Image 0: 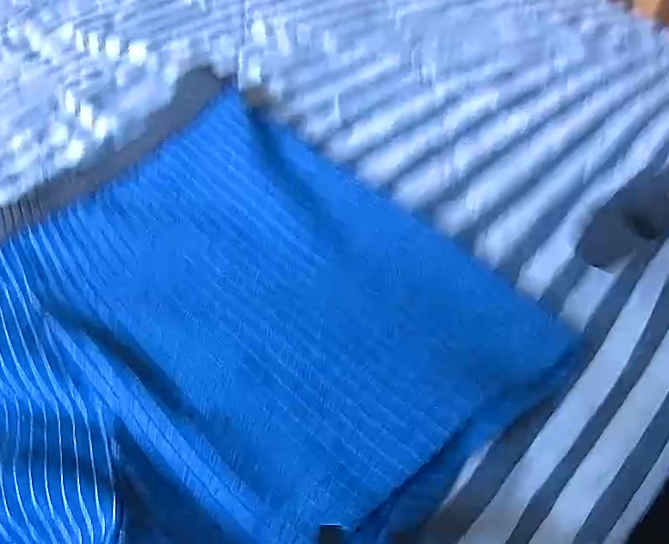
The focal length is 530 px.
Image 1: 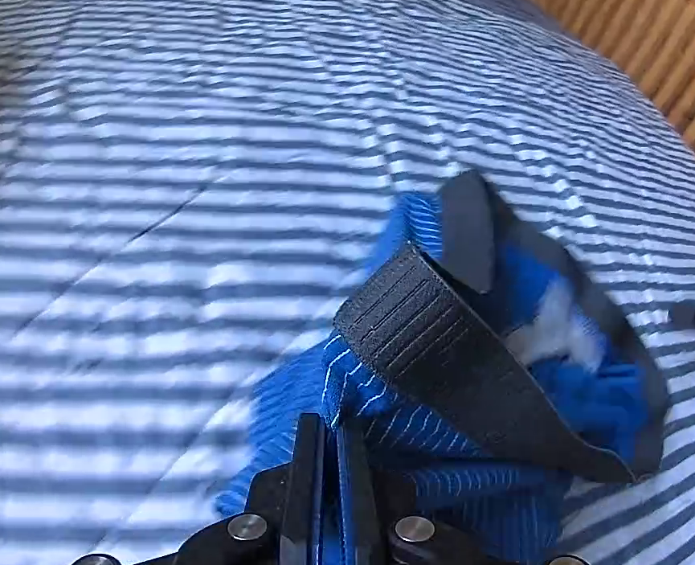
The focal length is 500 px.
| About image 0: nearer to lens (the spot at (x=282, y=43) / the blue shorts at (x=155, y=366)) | the blue shorts at (x=155, y=366) |
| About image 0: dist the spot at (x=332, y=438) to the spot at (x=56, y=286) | 12.2 cm |
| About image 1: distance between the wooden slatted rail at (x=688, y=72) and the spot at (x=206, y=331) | 101.0 cm |
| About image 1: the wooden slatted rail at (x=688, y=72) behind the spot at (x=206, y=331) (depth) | 51.9 cm |
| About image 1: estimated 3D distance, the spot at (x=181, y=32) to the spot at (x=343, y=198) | 25.5 cm |
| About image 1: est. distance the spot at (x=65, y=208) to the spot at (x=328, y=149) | 18.2 cm |
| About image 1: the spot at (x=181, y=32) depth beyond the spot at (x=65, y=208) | 16.3 cm |
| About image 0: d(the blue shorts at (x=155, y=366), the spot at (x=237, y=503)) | 5.4 cm |
